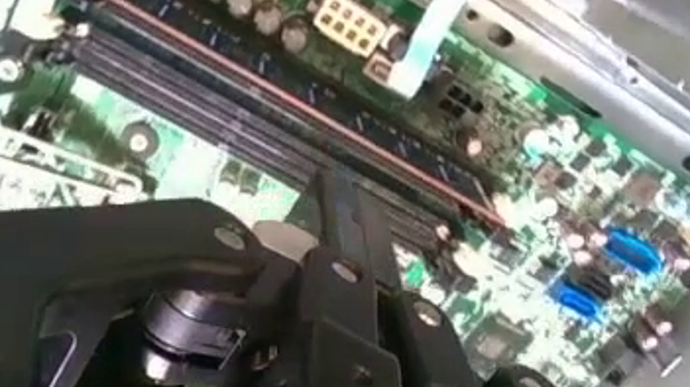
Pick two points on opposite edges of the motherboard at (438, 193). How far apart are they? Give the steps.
Physical size ≈ 24.2 cm
Opposite edges: (15, 2), (678, 302)
Size in pixels = √((678 - 15)² + (302 - 2)²) = 728 px
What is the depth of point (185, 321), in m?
0.106
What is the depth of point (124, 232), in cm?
10.1
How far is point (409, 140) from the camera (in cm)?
23.5
